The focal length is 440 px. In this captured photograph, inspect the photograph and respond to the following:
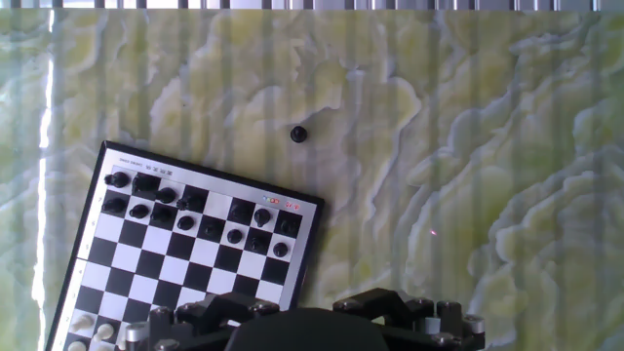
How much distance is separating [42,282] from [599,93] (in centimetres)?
54.0

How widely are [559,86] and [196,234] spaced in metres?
0.357

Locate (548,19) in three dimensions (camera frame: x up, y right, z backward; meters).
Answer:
(0.141, 0.216, -0.409)

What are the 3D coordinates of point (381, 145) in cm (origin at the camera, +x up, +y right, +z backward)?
(2.4, 6.2, -40.6)

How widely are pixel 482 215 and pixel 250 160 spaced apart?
0.220 meters

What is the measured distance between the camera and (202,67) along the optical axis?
404 mm

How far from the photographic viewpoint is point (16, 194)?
1.319 ft

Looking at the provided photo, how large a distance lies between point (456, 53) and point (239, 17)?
0.203 m

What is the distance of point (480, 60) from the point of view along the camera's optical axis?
408 millimetres

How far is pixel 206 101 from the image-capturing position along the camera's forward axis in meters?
0.404

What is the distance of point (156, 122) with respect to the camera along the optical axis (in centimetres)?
40.3

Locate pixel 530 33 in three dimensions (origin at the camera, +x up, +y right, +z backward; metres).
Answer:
(0.127, 0.199, -0.409)

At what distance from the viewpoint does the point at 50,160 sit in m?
0.402

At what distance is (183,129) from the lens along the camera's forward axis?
404 mm

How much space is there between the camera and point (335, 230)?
40.6cm

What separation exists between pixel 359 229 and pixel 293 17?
20.5 cm

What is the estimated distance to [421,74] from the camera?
40.7cm

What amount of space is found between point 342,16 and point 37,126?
0.296 metres
